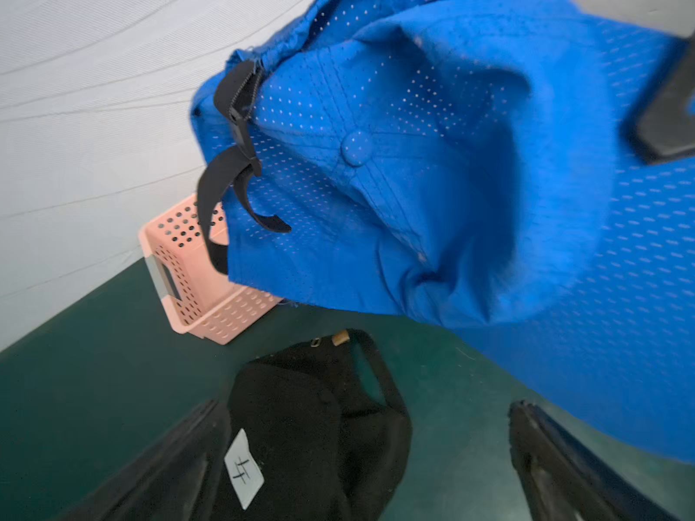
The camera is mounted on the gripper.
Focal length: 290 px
**Question:** How far back from the lens is the white label located at (x=244, y=469) in cm? Format: JSON
**Answer:** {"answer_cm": 28.2}

**Question:** Looking at this photo, what's the depth of point (x=70, y=32) in cm? Format: JSON
**Answer:** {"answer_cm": 35.0}

**Question:** Farther one, point (x=84, y=47) or point (x=463, y=440)? Format: JSON
**Answer:** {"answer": "point (x=84, y=47)"}

**Question:** Which of point (x=612, y=188) and point (x=317, y=410) is at the front, depth-wise? Format: JSON
**Answer:** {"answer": "point (x=612, y=188)"}

**Question:** Say the depth of point (x=435, y=420). Use cm. Format: JSON
**Answer:** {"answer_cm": 32.2}

**Question:** Tell me the distance between the camera and the black cap located at (x=298, y=429). Use cm. Format: JSON
**Answer:** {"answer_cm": 27.7}

